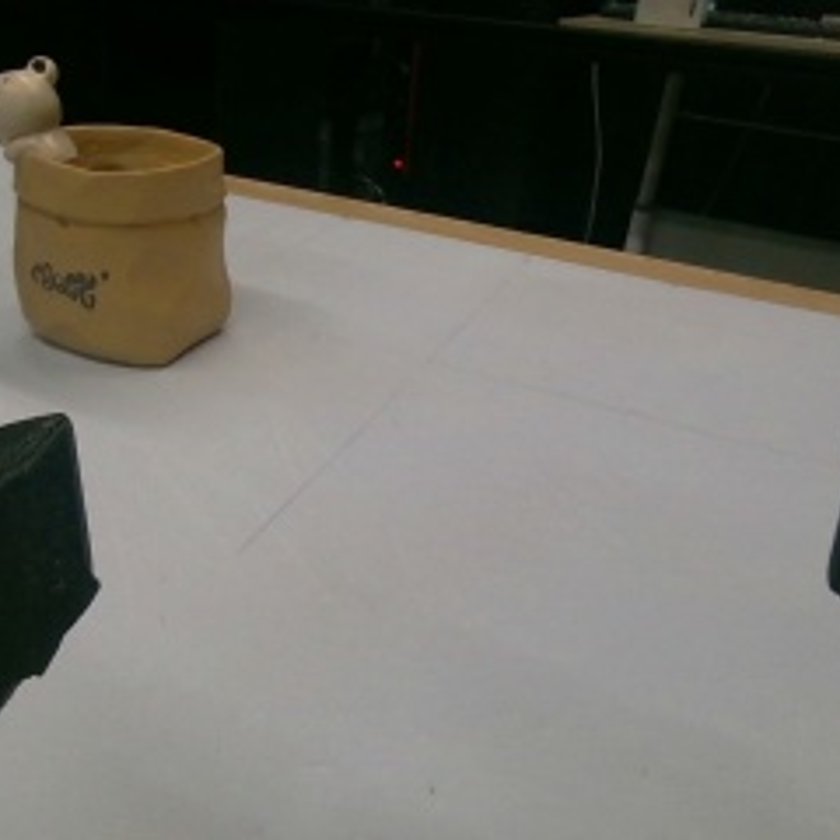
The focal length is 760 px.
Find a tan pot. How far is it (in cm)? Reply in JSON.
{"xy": [120, 218], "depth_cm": 26.7}
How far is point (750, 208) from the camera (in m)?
1.561
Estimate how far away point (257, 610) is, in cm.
19.4
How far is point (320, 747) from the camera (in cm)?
16.3
